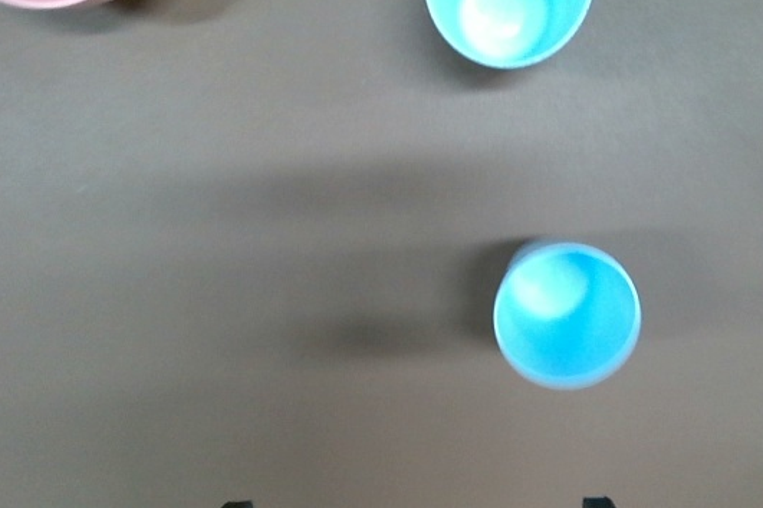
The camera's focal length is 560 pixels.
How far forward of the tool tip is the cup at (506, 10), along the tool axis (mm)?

190 millimetres from the fingertips.

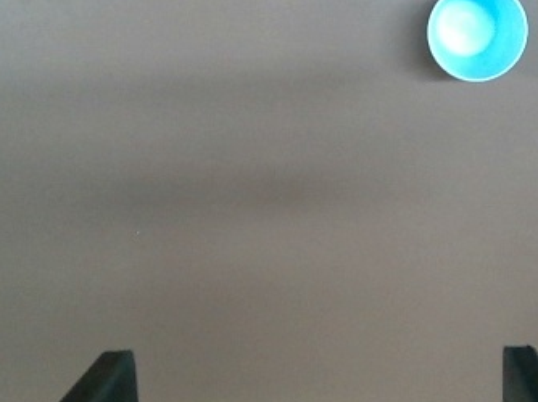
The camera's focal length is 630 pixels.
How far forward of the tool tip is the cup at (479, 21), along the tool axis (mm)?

394 millimetres from the fingertips.

